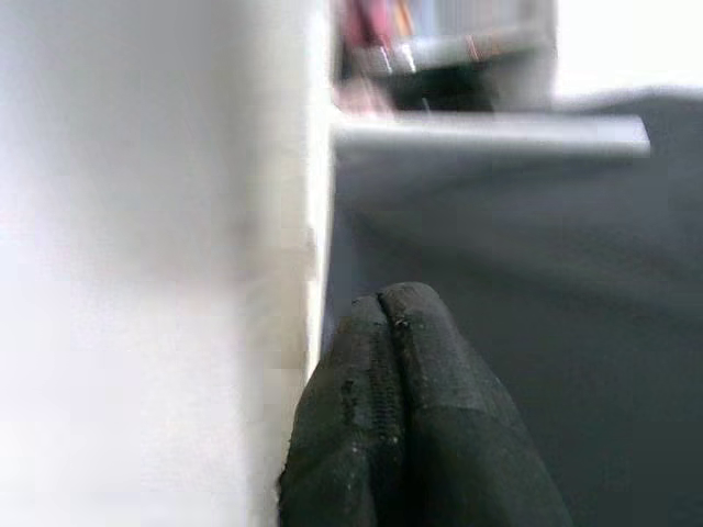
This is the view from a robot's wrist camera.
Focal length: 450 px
the surface at (309,390) camera range (cm): 6
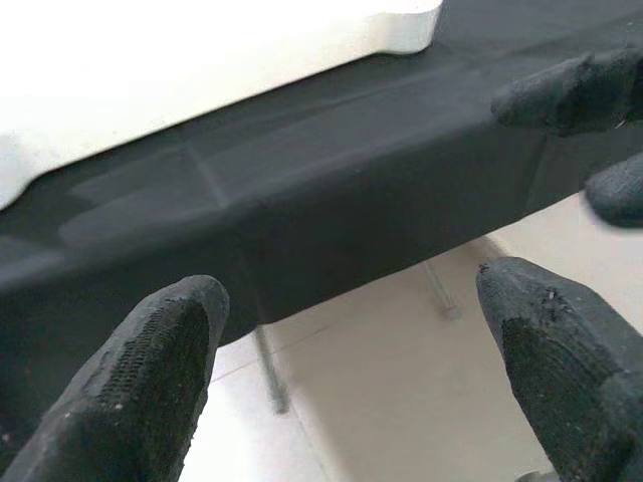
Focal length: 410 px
the surface at (597,130) camera range (cm): 17
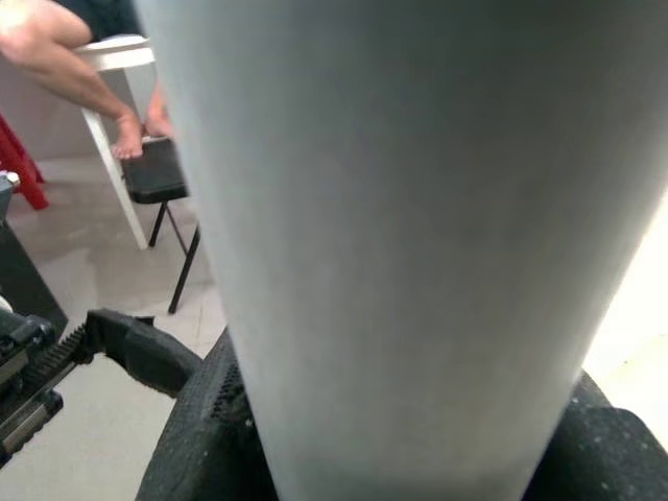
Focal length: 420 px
the surface at (228,144) camera range (cm): 5
